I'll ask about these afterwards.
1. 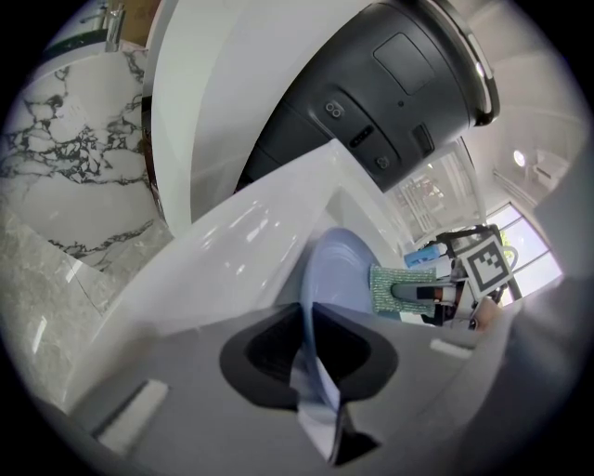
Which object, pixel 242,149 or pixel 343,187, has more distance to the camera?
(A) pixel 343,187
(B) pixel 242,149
B
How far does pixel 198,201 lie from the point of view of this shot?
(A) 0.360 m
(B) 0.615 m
A
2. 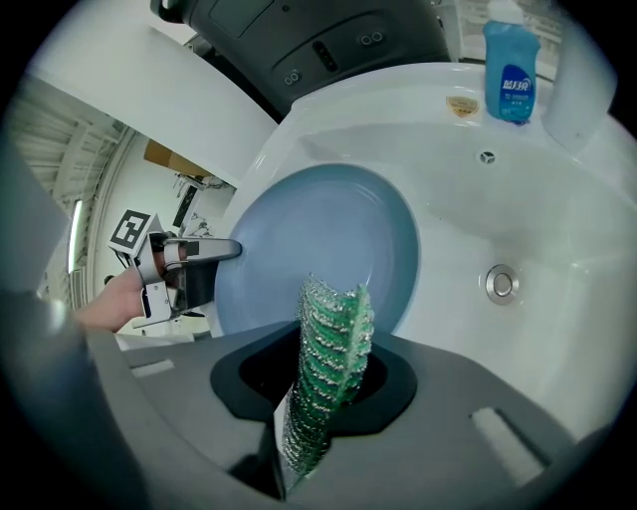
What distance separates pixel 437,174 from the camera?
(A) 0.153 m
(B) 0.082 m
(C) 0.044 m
A
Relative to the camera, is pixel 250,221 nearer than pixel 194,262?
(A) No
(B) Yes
A
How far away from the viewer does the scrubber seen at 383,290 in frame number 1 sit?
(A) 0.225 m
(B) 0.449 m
A
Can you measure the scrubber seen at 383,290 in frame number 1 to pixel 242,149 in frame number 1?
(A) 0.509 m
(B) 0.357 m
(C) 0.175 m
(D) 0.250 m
A
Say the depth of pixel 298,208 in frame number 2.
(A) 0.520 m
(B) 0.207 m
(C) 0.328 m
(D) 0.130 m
B
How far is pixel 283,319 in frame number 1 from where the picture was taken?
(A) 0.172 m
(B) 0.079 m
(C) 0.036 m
B
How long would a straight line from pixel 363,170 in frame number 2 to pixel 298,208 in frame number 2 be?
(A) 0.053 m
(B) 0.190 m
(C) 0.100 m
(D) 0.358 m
C
